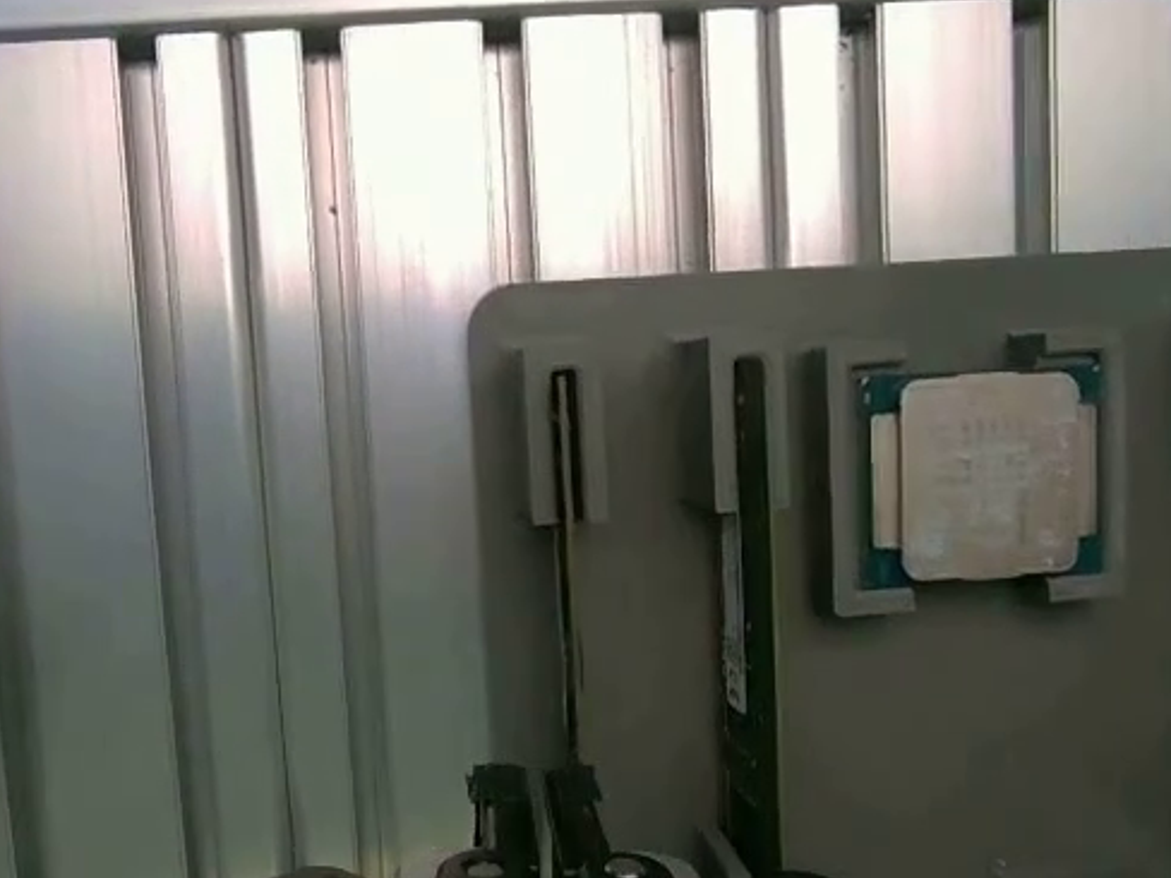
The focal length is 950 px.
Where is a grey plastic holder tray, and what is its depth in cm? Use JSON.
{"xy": [977, 728], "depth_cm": 21.5}
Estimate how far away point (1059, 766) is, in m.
0.217
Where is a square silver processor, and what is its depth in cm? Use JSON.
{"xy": [999, 461], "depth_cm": 19.6}
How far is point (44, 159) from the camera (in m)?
0.205
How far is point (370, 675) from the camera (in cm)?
21.6
